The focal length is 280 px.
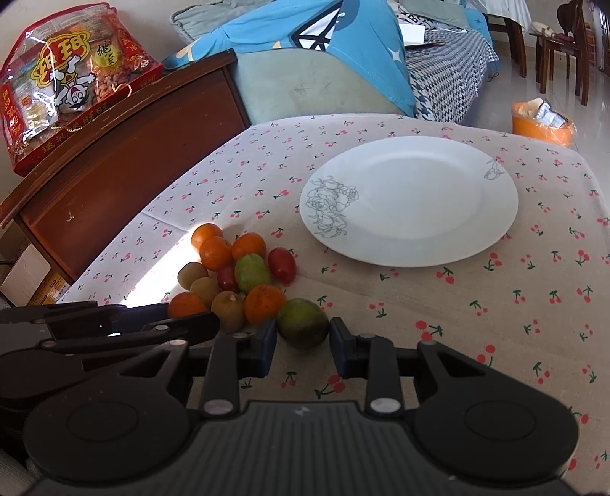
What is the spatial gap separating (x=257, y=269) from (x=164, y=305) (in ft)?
0.24

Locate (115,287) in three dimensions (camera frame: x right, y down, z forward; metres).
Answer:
(-0.219, 0.037, 0.283)

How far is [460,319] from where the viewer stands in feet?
0.51

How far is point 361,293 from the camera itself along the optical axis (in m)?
0.19

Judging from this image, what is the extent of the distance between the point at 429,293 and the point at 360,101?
33.1cm

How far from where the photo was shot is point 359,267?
0.678ft

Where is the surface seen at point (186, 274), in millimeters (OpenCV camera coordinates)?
(-98, 15, 231)

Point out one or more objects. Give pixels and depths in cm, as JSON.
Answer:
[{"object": "green-brown mango", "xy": [303, 323], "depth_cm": 15.2}, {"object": "worktop", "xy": [496, 305], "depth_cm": 15.1}, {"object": "white plate", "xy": [409, 200], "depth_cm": 24.0}]

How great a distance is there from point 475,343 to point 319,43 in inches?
16.51

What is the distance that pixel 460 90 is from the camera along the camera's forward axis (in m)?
0.63

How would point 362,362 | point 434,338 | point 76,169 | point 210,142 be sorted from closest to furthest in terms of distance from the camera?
point 362,362, point 434,338, point 76,169, point 210,142

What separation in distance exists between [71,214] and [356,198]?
1.298ft

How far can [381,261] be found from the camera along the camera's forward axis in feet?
0.62

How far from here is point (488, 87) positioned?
1.29 meters

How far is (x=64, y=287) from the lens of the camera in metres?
0.34

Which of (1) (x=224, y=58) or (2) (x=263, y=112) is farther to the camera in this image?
(2) (x=263, y=112)

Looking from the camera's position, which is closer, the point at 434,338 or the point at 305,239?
the point at 434,338

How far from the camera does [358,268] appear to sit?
20.6 centimetres
